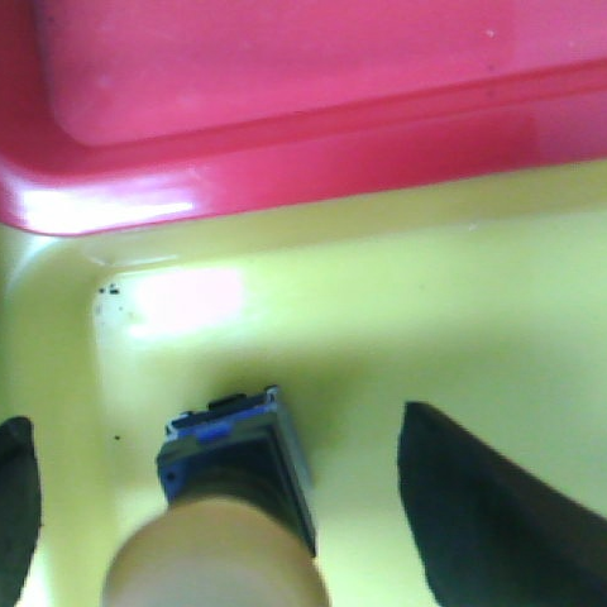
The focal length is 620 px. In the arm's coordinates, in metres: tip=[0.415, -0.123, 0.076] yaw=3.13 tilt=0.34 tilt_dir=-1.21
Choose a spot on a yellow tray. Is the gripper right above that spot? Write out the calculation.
Yellow tray: at (462, 296)
Going straight down, the gripper lands at: (240, 427)
Gap right in the picture ≈ 0.056 m
Gap up in the picture ≈ 0.027 m
Picture right, in the arm's axes = (cos(yaw), sin(yaw)) = (cos(3.13), sin(3.13)) = (-1.000, 0.012)
Picture up, in the arm's axes = (-sin(yaw), cos(yaw)) = (-0.012, -1.000)
Move = gap right × picture right + gap up × picture up = 0.056 × (-1.000, 0.012) + 0.027 × (-0.012, -1.000) = (-0.056, -0.026) m
Goal = tip + move = (0.415, -0.123) + (-0.056, -0.026) = (0.359, -0.149) m
Distance to move = √((-0.056)² + (-0.026)²) = 0.062 m
Lined up (within 0.02 m)? 0.062 ≥ 0.02, so no
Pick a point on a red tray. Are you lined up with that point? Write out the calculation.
Red tray: at (80, 116)
Going straight down, the gripper lands at: (240, 427)
Gap right in the picture ≈ -0.045 m
Gap up in the picture ≈ 0.077 m
Picture right, in the arm's axes = (cos(yaw), sin(yaw)) = (cos(3.13), sin(3.13)) = (-1.000, 0.012)
Picture up, in the arm's axes = (-sin(yaw), cos(yaw)) = (-0.012, -1.000)
Move = gap right × picture right + gap up × picture up = -0.045 × (-1.000, 0.012) + 0.077 × (-0.012, -1.000) = (0.044, -0.078) m
Goal = tip + move = (0.415, -0.123) + (0.044, -0.078) = (0.459, -0.201) m
Distance to move = √(0.044² + (-0.078)²) = 0.090 m
Lined up (within 0.02 m)? 0.090 ≥ 0.02, so no
